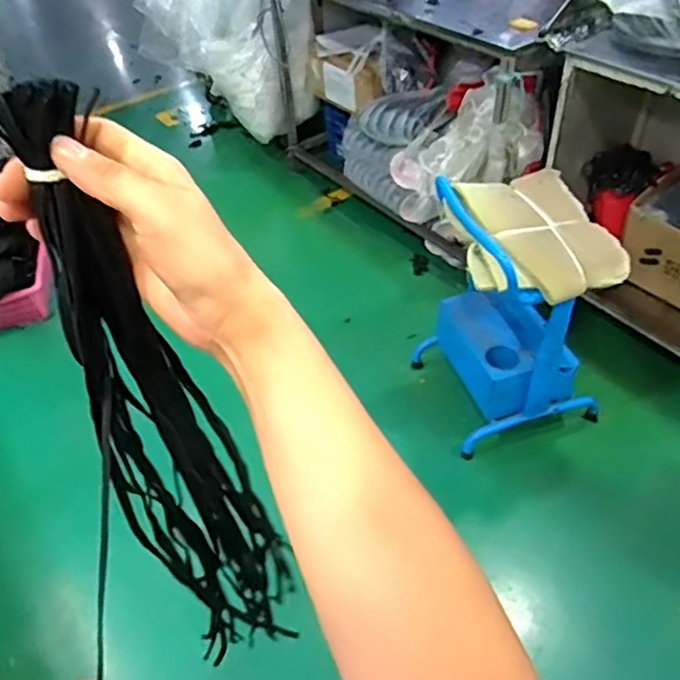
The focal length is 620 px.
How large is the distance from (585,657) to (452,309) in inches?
34.58

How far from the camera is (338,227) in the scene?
247.1 centimetres

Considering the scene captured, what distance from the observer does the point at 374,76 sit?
2339mm

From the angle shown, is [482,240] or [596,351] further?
[596,351]

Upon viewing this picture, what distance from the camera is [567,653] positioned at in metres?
1.365

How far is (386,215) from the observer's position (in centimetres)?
252.7

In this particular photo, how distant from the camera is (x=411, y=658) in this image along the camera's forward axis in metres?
0.246

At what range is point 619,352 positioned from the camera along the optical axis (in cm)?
188.0

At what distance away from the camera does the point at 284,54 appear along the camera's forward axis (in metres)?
2.529

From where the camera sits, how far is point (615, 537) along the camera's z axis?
1534 mm

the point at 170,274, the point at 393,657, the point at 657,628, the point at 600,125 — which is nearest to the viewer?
the point at 393,657

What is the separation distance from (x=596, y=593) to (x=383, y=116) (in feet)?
5.441

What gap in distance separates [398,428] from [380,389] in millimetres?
142

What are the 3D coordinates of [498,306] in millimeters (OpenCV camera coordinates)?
(410, -86, 1613)

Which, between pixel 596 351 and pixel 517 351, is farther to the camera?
pixel 596 351

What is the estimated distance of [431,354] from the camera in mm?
1855

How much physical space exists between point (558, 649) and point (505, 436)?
541 mm

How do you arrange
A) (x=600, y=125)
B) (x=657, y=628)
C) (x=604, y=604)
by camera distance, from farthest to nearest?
(x=600, y=125) > (x=604, y=604) > (x=657, y=628)

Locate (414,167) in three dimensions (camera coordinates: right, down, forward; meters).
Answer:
(0.269, -0.624, 2.258)

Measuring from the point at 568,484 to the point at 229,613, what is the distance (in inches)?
49.45

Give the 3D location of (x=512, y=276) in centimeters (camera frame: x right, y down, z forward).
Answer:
(35.3, -13.1, 127.8)

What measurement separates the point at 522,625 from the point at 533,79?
4.583ft
